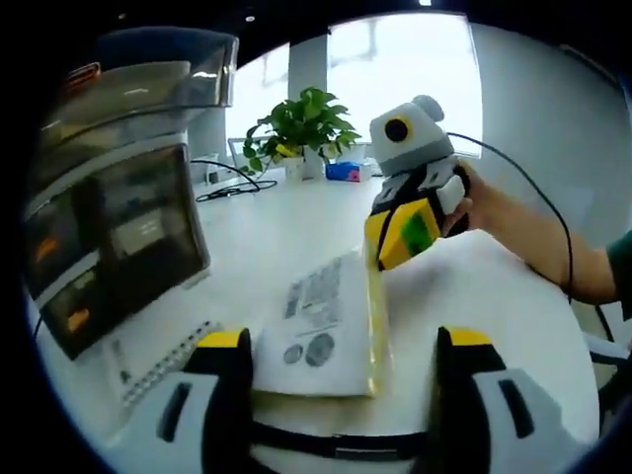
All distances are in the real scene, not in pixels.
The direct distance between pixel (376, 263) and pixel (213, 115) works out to 4854 mm.
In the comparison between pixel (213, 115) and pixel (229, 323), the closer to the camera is pixel (229, 323).
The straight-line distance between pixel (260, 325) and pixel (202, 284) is 92 mm.
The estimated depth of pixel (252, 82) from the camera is 2467 mm.
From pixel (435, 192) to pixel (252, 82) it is 3803 mm.
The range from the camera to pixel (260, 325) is 136 mm.
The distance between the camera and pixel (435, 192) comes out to 129 mm.
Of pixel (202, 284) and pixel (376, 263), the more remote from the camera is pixel (202, 284).
